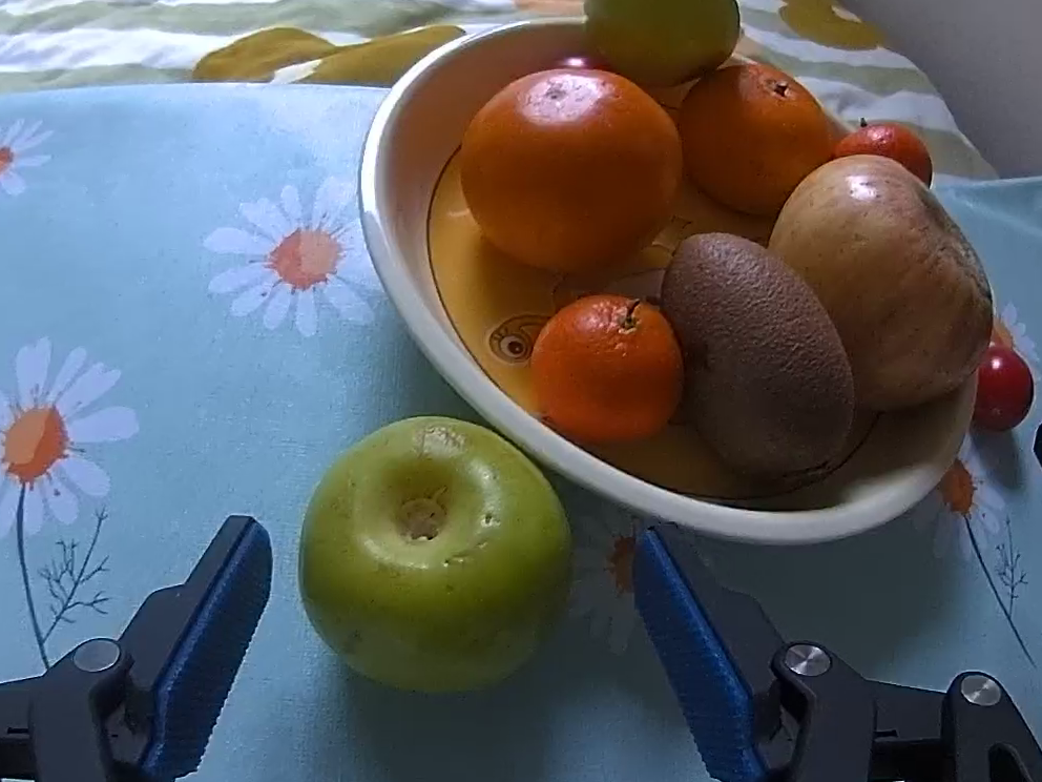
1. If a robot misplaced the green apple at pixel (433,536) onto the red tomato at pixel (1004,375)'s location, which direction in the image fixes it, left or right?
Left
2. After rotating the picture a whole turn, is the red tomato at pixel (1004,375) on the left or right of the green apple at pixel (433,536)?
Right
3. Moving the red tomato at pixel (1004,375) and the green apple at pixel (433,536) only sideways so that one eclipses the other as seen from the camera, which does the eclipsing, the green apple at pixel (433,536) or the red tomato at pixel (1004,375)?
The green apple
